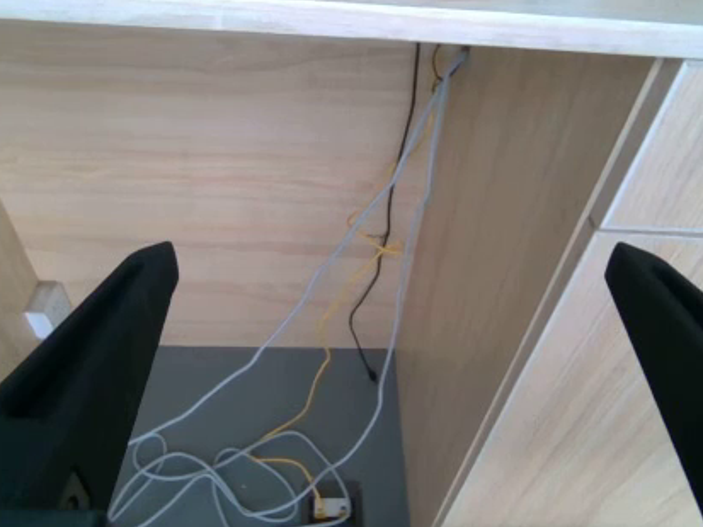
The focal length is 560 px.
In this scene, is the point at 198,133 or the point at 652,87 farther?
the point at 198,133

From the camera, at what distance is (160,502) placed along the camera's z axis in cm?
106.9

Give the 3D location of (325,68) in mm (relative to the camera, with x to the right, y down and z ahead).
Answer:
(-35, -280, 835)

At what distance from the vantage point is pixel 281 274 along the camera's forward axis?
1130 mm

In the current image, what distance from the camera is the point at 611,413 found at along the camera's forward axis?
1.912 feet

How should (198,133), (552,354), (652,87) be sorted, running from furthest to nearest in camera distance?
(198,133) > (552,354) > (652,87)

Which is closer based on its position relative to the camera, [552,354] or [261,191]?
[552,354]

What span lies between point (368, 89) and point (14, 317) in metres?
0.749

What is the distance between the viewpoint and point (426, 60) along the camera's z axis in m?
0.810

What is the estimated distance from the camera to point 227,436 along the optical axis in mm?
1154

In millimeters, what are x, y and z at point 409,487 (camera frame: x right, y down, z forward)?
(111, 423, 1068)

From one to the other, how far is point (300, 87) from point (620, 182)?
58.4 cm

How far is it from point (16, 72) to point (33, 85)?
26mm

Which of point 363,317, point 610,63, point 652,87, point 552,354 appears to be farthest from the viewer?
point 363,317

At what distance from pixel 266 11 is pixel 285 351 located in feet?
3.474

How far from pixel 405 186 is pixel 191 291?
0.499 meters

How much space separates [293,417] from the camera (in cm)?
118.1

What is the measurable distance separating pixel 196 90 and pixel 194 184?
175mm

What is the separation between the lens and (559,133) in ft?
1.497

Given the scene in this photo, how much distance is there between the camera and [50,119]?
2.924ft

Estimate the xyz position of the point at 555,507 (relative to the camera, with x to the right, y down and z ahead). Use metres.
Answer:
(0.278, 0.332, 0.764)

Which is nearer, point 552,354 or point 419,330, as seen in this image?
point 552,354

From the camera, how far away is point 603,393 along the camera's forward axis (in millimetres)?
553
